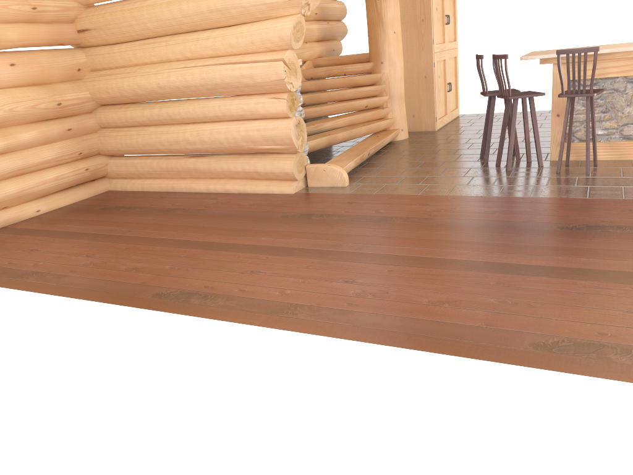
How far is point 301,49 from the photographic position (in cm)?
893

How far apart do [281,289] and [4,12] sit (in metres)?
5.12

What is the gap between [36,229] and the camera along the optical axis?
627 cm

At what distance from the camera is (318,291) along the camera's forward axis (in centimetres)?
384

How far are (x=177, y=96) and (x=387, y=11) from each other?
3.80 meters

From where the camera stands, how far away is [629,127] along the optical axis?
630 centimetres

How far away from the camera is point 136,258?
4923 millimetres

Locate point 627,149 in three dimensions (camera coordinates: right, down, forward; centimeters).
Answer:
(360, -102, 634)

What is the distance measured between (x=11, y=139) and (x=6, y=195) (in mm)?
670

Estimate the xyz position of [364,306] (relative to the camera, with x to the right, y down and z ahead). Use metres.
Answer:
(0.31, 0.45, 3.55)

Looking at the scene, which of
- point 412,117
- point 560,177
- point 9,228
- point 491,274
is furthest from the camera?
point 412,117

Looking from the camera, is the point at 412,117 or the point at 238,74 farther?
the point at 412,117

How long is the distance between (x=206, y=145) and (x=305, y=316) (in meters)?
4.03

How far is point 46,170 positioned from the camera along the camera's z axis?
279 inches

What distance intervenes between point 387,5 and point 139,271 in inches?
244

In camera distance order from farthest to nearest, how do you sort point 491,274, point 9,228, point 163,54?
point 163,54, point 9,228, point 491,274

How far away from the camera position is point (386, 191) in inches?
244

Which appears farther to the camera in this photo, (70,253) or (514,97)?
(514,97)

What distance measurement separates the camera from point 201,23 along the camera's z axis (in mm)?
6516

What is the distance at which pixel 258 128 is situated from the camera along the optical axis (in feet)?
21.3

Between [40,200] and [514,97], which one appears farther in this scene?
[40,200]

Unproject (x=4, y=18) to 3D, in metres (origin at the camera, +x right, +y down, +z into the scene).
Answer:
(-3.66, -2.56, 6.42)

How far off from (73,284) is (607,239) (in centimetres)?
423
